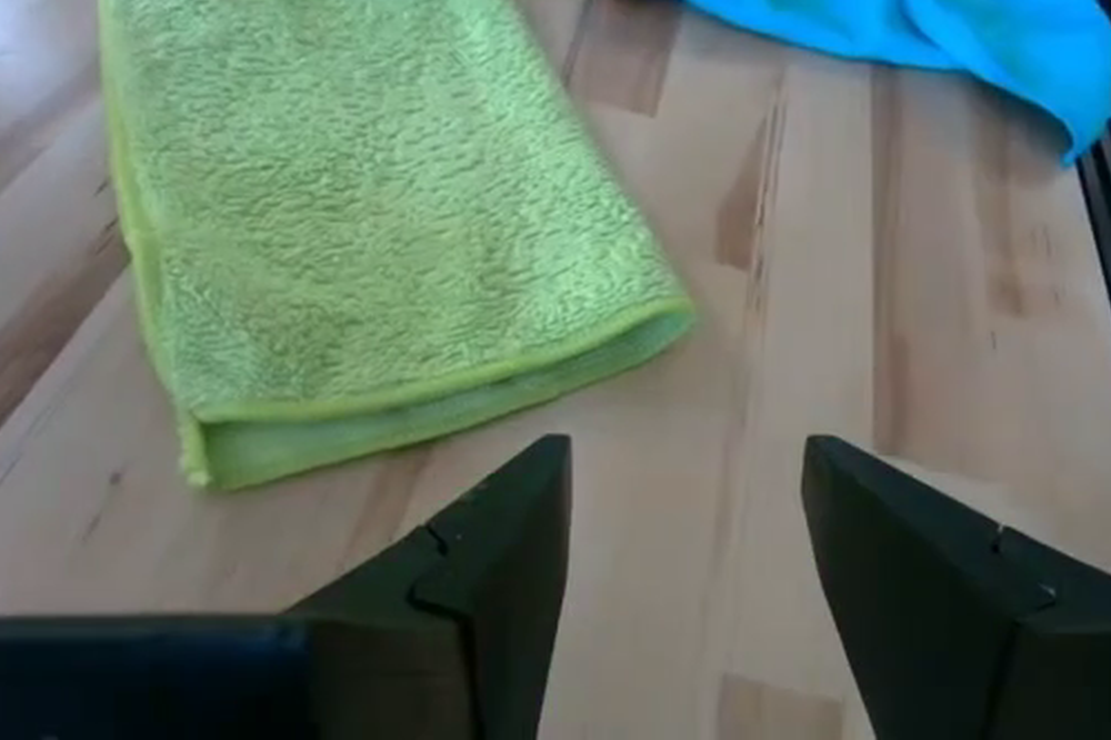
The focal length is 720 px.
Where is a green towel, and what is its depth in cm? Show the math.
Pixel: (403, 274)
Edges: (123, 226), (572, 109)
Size in the image = sqrt((572 - 123)^2 + (226 - 109)^2) = 464 px
Actual size ≈ 14.1 cm
Distance from the camera = focal length * actual size / size in the image = 720 * 14.1 / 464 = 21.9 cm
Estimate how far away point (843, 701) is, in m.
0.168
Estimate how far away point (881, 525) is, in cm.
8.1
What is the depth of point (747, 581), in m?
0.180
